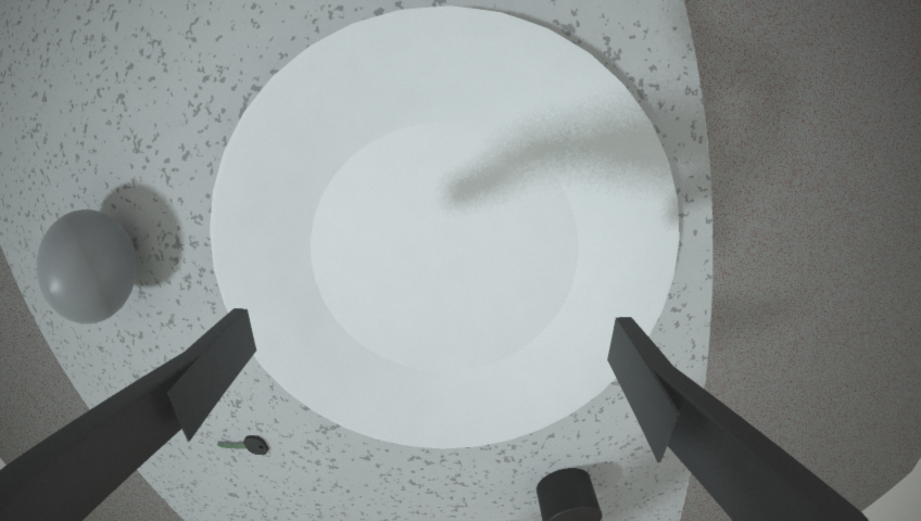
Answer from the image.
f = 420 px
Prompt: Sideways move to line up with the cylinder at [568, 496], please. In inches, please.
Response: Right by 3.4 inches

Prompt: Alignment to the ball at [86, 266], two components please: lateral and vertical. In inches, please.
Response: Left by 7.2 inches, up by 0.1 inches

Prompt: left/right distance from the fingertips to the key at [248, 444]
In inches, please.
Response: Left by 5.9 inches

